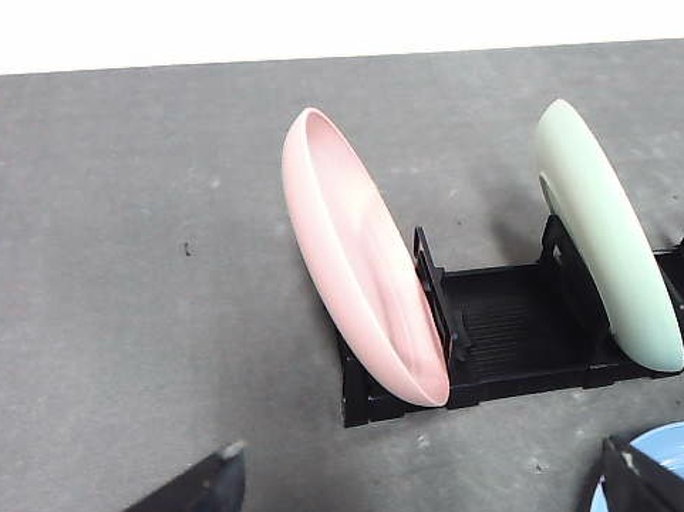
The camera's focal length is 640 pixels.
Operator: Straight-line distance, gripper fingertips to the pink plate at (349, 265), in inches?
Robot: 7.6 in in a straight line.
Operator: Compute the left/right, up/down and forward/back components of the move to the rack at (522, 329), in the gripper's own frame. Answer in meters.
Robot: It's 0.075 m right, 0.122 m down and 0.357 m forward.
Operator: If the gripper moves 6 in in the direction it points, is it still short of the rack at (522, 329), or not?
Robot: yep
